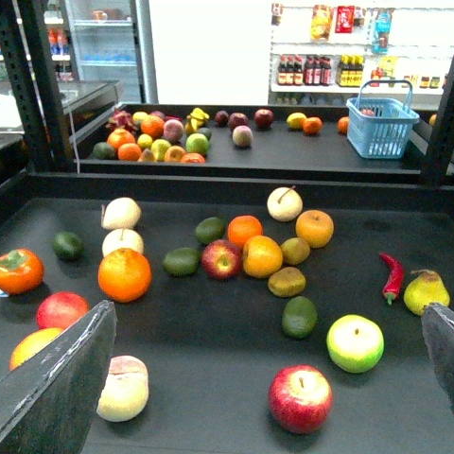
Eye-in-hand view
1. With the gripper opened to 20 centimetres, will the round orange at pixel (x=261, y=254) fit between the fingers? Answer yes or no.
Yes
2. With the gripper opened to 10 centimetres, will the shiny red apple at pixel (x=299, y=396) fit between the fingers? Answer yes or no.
Yes
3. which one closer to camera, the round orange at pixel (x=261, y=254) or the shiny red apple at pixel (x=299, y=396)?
Should be the shiny red apple.
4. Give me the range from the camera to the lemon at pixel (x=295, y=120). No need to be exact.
159 centimetres from the camera.
